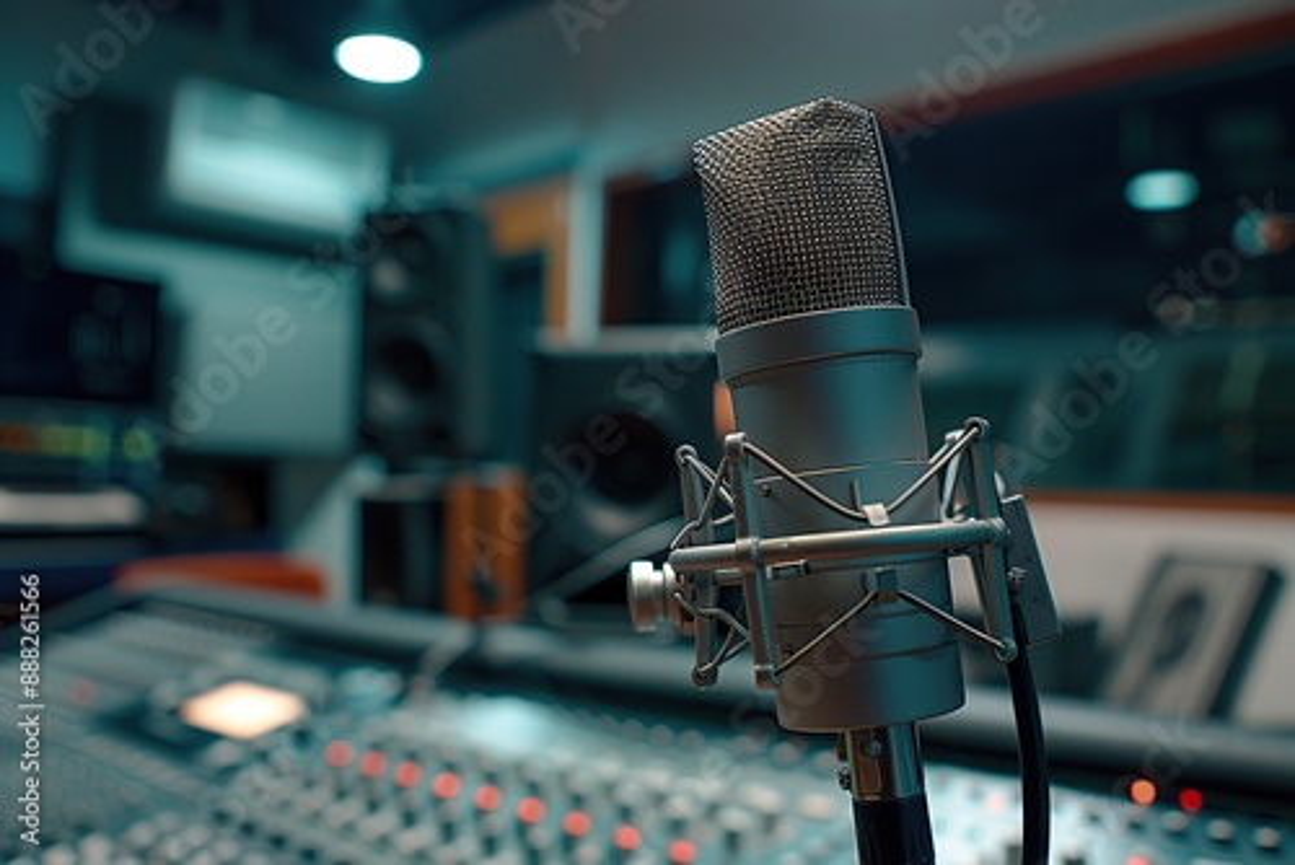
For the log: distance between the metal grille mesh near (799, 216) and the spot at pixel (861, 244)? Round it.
Estimated: 0.02 meters.
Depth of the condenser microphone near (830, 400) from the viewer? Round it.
0.40 meters.
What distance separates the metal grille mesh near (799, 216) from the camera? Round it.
Maybe 0.41 meters.
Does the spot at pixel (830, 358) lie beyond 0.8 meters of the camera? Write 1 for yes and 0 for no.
0
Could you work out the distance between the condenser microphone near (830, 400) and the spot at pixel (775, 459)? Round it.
It comes to 0.02 meters.
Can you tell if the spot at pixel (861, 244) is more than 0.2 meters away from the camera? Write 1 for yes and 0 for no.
1
